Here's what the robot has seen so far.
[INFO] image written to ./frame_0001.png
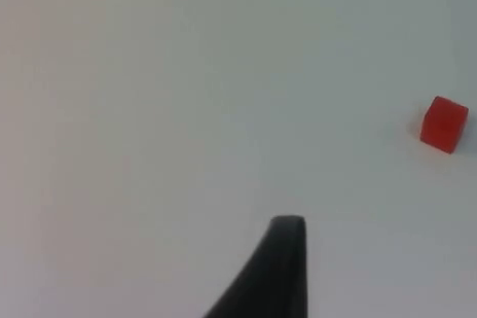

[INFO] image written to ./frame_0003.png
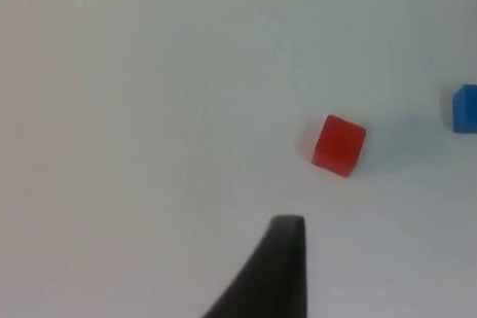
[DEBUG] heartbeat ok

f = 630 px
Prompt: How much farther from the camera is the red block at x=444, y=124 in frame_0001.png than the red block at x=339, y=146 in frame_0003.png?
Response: 0.069 metres

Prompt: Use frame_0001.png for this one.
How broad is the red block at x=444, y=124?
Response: about 0.030 metres

